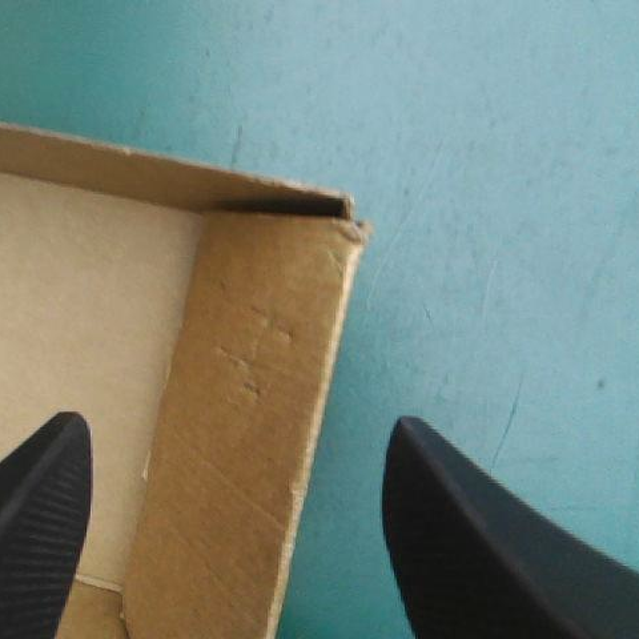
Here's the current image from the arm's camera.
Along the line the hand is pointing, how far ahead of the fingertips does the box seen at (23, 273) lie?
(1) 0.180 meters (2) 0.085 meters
1
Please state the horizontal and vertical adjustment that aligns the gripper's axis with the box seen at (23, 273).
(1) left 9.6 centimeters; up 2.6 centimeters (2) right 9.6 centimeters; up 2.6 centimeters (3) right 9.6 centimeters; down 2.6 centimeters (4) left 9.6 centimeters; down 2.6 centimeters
4
